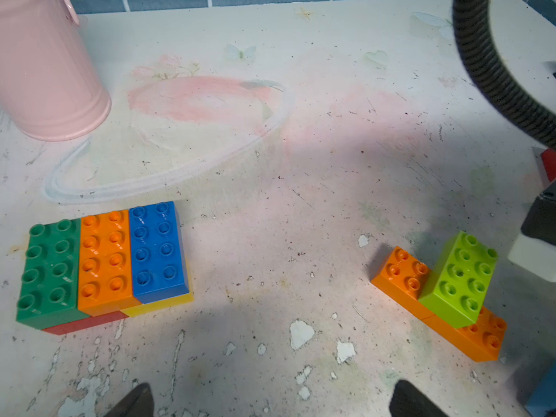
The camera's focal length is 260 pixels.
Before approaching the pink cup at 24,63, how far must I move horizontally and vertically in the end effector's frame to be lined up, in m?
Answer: left 0.196 meters, up 0.111 meters
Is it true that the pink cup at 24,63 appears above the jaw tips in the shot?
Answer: yes
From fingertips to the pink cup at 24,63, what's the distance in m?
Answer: 0.288 meters
